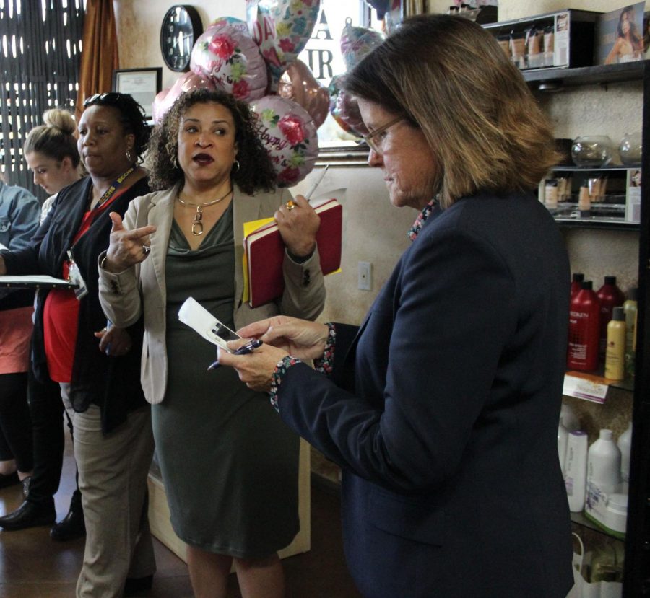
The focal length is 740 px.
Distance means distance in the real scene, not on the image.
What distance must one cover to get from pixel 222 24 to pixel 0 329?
5.86 ft

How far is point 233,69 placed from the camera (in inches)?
100

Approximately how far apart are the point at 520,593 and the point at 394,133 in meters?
0.69

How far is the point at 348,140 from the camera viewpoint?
10.7 feet

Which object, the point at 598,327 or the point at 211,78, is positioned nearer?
the point at 598,327

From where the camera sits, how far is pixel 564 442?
7.41 feet

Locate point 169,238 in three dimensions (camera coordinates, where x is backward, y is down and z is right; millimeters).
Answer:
(-2043, -168, -432)

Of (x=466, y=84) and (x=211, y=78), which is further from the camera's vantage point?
(x=211, y=78)

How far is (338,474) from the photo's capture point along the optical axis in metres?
3.50

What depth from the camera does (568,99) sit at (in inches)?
90.4

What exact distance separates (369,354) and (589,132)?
4.78ft

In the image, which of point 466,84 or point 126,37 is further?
point 126,37

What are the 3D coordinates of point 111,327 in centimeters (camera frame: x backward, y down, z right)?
(-223, 9, -65)

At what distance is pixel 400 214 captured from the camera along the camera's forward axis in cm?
306

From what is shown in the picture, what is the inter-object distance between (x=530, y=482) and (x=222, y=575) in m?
1.34

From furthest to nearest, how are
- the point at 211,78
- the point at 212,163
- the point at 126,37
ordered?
the point at 126,37, the point at 211,78, the point at 212,163

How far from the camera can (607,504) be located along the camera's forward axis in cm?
207

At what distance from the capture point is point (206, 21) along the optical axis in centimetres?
435

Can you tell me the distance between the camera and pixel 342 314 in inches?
134

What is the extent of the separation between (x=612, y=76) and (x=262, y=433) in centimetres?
137

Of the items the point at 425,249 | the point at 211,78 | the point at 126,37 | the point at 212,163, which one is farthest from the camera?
the point at 126,37

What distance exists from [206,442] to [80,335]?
0.66m

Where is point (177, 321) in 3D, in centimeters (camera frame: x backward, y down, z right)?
(-201, 6, -40)
